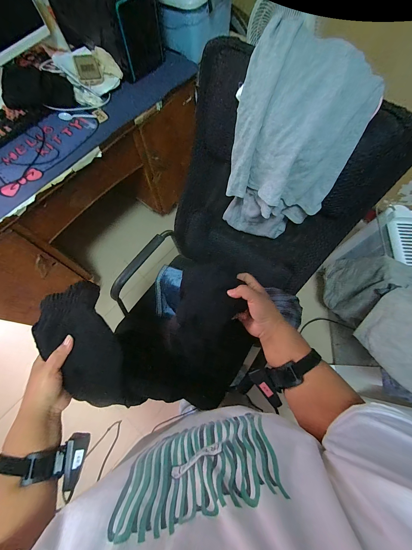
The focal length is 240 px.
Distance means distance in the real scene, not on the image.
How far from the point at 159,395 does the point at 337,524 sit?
0.803 m

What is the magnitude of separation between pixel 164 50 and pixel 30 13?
460 mm

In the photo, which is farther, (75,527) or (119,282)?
(119,282)

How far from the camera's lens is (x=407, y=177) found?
4.455 ft

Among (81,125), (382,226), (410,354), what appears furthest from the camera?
(382,226)

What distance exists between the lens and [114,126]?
85.8 cm

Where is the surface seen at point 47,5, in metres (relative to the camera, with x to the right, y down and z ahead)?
(-0.613, -1.045, 0.927)

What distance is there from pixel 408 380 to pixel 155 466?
814mm

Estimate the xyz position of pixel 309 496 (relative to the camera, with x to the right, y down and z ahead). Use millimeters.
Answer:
(91, 195, 210)

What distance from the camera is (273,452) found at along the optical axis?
26.6 centimetres

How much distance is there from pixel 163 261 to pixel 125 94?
0.852m

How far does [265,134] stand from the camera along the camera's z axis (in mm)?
457

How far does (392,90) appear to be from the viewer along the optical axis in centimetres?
123.9

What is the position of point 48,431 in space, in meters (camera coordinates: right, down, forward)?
(-0.242, 0.240, 0.367)

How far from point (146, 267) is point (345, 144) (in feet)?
4.034

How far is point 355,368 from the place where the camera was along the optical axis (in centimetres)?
120.7

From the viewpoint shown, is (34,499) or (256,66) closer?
(34,499)

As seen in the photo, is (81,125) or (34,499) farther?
(81,125)

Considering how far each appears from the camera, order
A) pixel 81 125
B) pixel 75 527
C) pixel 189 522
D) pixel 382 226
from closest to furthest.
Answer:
pixel 189 522 → pixel 75 527 → pixel 81 125 → pixel 382 226

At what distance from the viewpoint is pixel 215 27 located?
1.036 metres

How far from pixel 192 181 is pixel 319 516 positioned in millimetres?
753

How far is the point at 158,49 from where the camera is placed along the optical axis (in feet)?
3.032

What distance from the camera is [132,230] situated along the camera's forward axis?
5.137 feet
